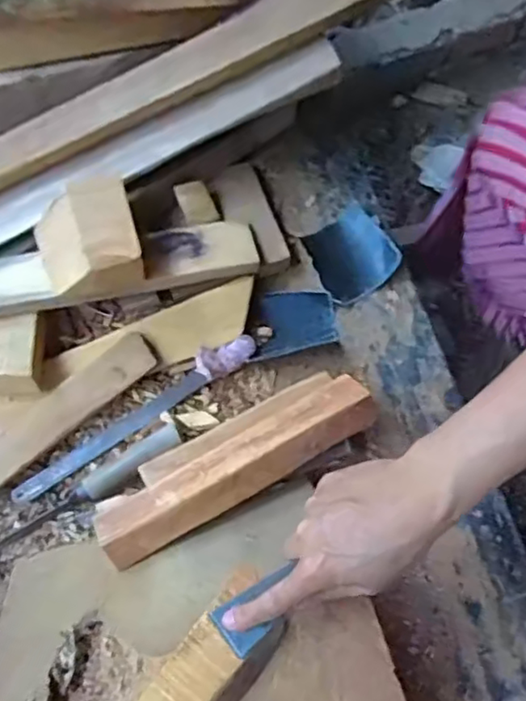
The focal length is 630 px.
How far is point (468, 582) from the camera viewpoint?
61.1 centimetres

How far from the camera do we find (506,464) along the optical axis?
34.5 cm

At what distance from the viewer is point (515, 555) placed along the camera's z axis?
0.621m

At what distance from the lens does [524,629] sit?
0.587 m

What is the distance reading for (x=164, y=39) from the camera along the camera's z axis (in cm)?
71.7

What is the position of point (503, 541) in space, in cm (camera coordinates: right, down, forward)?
(24.7, 19.8, 62.8)

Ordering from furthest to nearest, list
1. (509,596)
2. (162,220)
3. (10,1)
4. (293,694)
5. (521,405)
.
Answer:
(162,220)
(10,1)
(509,596)
(293,694)
(521,405)

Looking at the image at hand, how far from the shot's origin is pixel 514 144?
599mm

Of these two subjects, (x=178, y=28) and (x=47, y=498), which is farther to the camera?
(x=178, y=28)

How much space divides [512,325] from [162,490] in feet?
1.623

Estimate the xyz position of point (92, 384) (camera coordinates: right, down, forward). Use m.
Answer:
(-0.182, 0.038, 0.664)

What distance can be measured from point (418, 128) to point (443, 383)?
1107 millimetres

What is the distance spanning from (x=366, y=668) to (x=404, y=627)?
18.0 centimetres

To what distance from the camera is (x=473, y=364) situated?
141.2 centimetres

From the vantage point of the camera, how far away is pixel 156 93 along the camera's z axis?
2.352 feet

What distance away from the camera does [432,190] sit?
152.6 cm

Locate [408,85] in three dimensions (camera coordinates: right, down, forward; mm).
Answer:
(332, -595, 1604)

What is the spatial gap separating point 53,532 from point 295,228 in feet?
1.460

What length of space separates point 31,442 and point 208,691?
34.9 centimetres

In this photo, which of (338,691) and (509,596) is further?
(509,596)

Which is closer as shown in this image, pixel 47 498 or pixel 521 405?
pixel 521 405

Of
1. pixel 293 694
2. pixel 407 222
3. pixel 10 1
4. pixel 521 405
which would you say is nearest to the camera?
pixel 521 405

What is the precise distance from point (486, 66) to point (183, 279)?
1.244m
